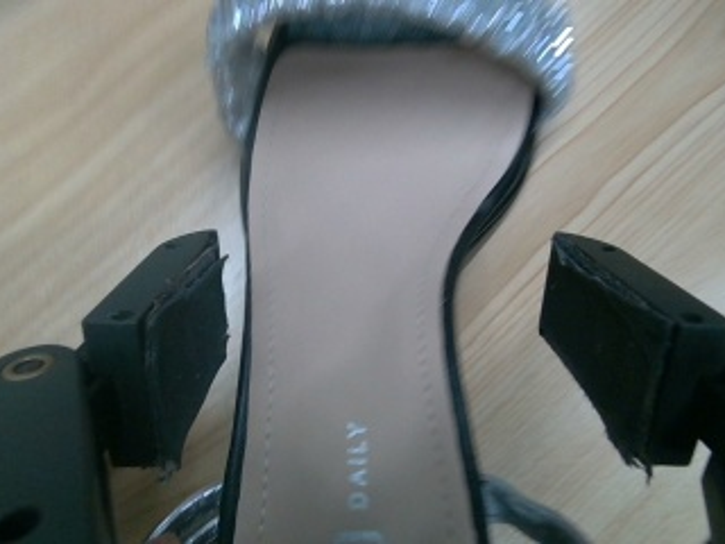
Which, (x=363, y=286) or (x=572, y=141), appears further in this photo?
(x=572, y=141)

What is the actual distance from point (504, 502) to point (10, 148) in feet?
0.56

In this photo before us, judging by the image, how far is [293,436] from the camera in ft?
0.33

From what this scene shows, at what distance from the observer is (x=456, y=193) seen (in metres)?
0.14

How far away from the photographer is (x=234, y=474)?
0.10 meters

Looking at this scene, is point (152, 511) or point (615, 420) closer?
point (615, 420)

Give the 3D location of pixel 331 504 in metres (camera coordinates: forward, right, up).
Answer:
(0.093, -0.006, -0.044)

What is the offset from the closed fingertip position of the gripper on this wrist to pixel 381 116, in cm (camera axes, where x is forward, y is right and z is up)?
(3.5, 0.3, 4.0)

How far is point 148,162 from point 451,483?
0.13 meters

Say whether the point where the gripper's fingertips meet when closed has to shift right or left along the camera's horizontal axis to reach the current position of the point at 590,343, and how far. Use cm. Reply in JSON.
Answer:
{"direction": "right", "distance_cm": 3.8}

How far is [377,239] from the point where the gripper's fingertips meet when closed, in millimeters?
20

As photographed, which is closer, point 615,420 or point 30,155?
point 615,420

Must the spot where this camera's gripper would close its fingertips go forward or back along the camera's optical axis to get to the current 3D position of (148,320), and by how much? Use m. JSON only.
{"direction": "back", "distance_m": 0.037}

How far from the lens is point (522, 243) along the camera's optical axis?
152 mm

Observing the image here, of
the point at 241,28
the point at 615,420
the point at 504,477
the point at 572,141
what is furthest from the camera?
the point at 572,141

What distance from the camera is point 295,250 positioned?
0.12 metres

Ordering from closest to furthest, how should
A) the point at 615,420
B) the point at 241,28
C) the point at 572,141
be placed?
the point at 615,420
the point at 241,28
the point at 572,141

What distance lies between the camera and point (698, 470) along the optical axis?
14.1 cm

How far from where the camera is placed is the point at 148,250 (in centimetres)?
14.7

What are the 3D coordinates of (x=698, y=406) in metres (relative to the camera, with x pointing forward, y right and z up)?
(0.072, 0.049, -0.020)

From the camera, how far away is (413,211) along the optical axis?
0.13 m

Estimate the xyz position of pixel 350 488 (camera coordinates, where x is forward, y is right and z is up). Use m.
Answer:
(0.095, -0.002, -0.042)

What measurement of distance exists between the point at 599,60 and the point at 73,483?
18.5 centimetres

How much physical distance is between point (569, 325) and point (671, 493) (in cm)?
8.3

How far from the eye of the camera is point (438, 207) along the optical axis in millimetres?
133

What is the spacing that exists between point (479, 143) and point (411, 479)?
92 millimetres

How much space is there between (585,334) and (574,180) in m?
0.08
